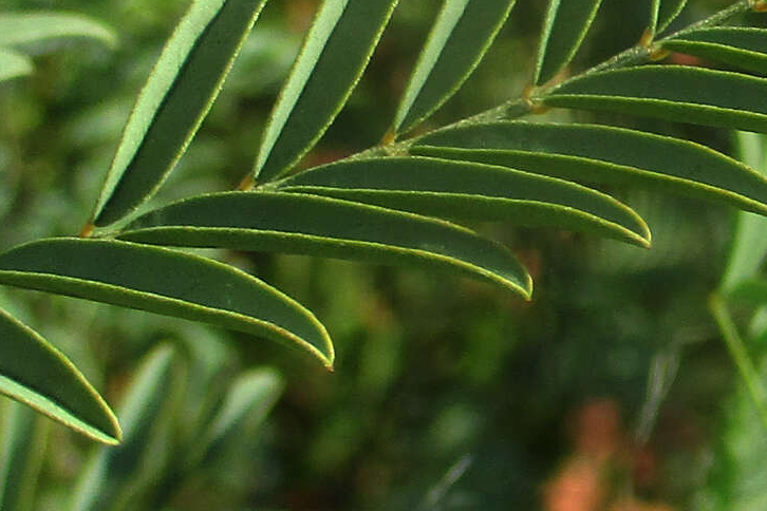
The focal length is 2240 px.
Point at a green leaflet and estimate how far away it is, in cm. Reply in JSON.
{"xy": [329, 232], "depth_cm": 11.0}
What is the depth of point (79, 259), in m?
0.109
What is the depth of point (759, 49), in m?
0.118
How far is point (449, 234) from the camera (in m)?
0.110
